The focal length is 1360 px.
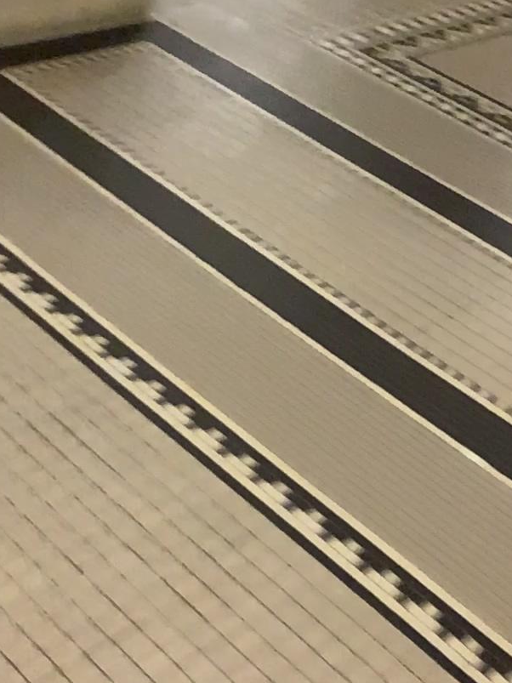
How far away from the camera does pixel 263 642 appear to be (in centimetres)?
190

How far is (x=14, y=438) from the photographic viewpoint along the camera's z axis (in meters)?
2.17

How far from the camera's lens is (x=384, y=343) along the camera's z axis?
2.56m

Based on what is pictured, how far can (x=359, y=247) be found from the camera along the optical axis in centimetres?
285

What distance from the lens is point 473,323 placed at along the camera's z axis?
2.67 meters

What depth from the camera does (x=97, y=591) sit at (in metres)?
1.93

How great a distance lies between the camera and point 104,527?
6.68ft

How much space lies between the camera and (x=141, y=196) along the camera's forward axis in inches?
114

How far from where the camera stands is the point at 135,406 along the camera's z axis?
2290 millimetres
